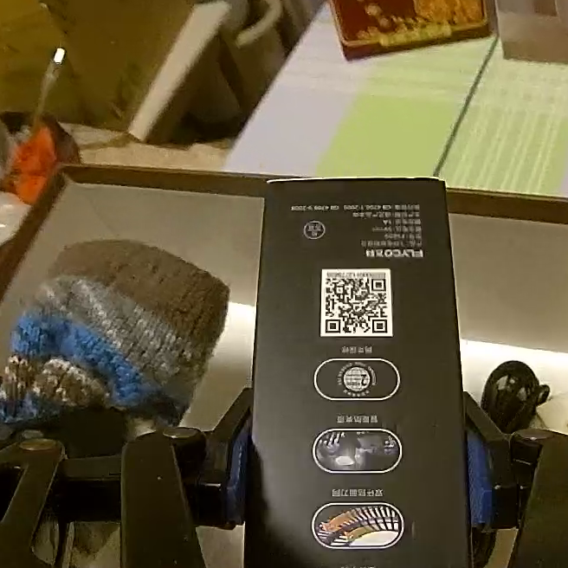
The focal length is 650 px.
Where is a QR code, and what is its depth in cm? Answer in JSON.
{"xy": [354, 306], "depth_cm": 12.4}
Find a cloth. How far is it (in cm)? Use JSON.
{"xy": [123, 325], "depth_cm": 20.3}
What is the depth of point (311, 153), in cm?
41.5
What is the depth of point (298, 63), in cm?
46.9
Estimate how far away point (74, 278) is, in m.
0.213
